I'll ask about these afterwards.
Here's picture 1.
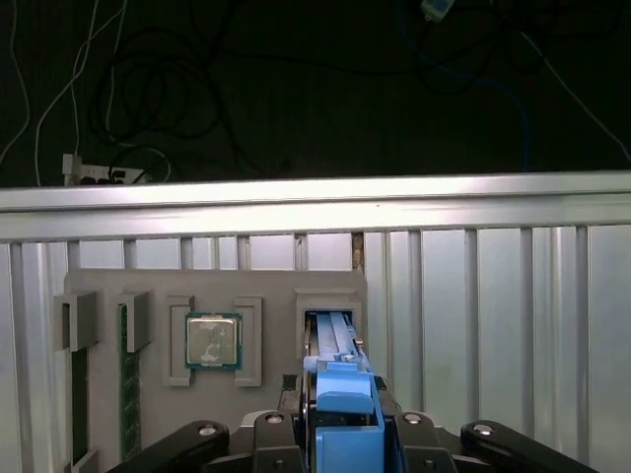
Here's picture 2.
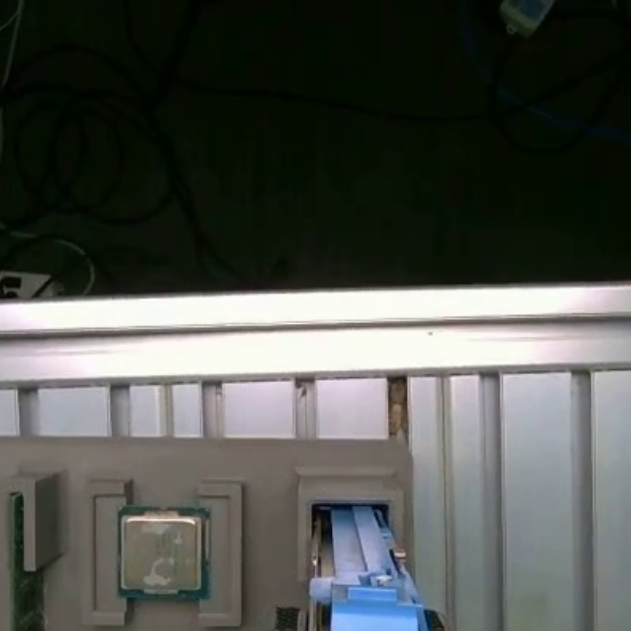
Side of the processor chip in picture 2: left.
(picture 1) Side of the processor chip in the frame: left.
